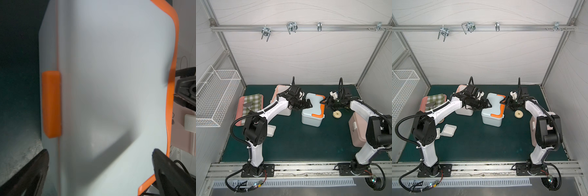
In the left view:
What's the forward offset of the lid located at (115, 84) from the fingertips along the tool axis in mm? Use a full sentence.
In the pointing direction, the distance still to close between the jaws and the lid located at (115, 84) is 20 mm.
What is the forward (approach-axis) distance from the jaw tips to the orange latch located at (51, 103) in mm? Use a full sentence.
Measured along the approach axis, the fingertips are short of the orange latch located at (51, 103) by 7 mm.
From the wrist camera, does the lid located at (115, 84) show up left or right of the gripper? Use a full sentence.
Relative to the end effector, the lid located at (115, 84) falls on the right.
How far apart sideways are the gripper tips and the orange latch located at (51, 103), and in what direction in mm? Use a full sentence.
With respect to the gripper tips, the lateral displacement of the orange latch located at (51, 103) is 36 mm left.
